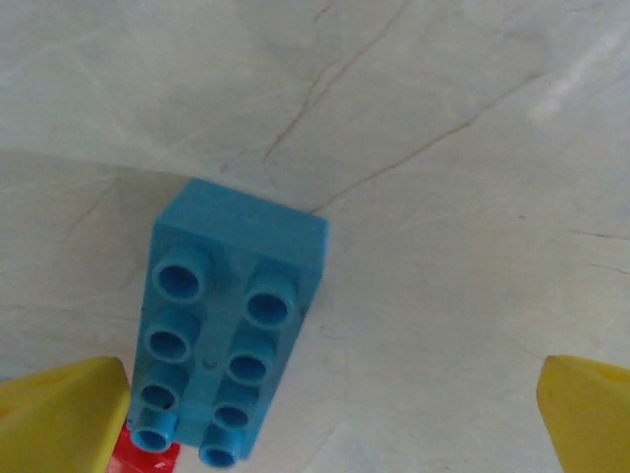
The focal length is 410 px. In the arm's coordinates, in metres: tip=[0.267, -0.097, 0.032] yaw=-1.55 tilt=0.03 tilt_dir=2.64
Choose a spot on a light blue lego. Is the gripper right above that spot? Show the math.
Light blue lego: at (231, 321)
Spot straight below the gripper: (333, 325)
Offset right in the picture ≈ -0.020 m
Offset up in the picture ≈ 0.020 m
Picture right, in the arm's axes = (cos(yaw), sin(yaw)) = (cos(-1.55), sin(-1.55)) = (0.021, -1.000)
Picture up, in the arm's axes = (-sin(yaw), cos(yaw)) = (1.000, 0.021)
Move = offset right × picture right + offset up × picture up = -0.020 × (0.021, -1.000) + 0.020 × (1.000, 0.021) = (0.020, 0.020) m
Goal = tip + move = (0.267, -0.097) + (0.020, 0.020) = (0.287, -0.077) m
Length of the move = √(0.020² + 0.020²) = 0.028 m
Lined up (within 0.02 m)? 0.028 ≥ 0.02, so no
